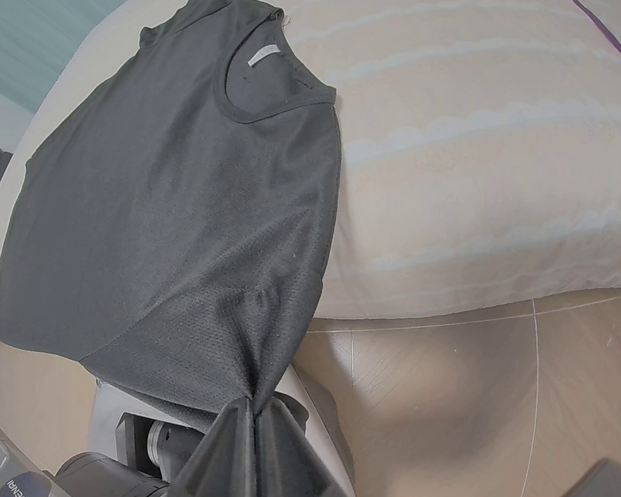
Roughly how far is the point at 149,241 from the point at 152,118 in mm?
139

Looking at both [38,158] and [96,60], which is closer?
[38,158]

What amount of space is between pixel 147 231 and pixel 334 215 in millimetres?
144

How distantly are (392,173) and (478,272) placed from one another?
89 millimetres

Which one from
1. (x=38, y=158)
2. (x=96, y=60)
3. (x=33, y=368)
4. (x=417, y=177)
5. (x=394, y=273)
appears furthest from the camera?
(x=33, y=368)

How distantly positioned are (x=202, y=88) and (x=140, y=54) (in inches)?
8.76

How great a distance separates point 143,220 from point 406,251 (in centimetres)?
19.4

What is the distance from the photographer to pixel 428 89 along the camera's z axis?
0.513ft

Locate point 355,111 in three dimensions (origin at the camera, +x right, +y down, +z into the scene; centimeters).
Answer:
(3.3, -9.0, 16.2)

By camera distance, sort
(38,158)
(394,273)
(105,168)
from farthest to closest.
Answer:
(38,158), (105,168), (394,273)

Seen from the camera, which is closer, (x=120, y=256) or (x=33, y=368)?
(x=120, y=256)

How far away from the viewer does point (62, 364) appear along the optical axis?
2.198 ft

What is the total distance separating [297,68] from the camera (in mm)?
182

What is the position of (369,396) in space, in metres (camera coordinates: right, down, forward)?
(0.129, 0.286, 0.461)

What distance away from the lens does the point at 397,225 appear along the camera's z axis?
0.471ft

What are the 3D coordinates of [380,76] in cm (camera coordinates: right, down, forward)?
(5.6, -12.3, 16.8)

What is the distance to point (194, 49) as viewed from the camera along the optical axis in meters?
0.225

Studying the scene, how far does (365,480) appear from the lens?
1.342ft

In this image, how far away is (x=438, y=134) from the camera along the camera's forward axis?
145 millimetres

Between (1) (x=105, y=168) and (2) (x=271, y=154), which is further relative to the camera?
(1) (x=105, y=168)

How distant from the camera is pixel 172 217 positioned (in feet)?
0.548

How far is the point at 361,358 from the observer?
49.2 centimetres

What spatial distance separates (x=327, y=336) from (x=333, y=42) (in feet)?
1.617
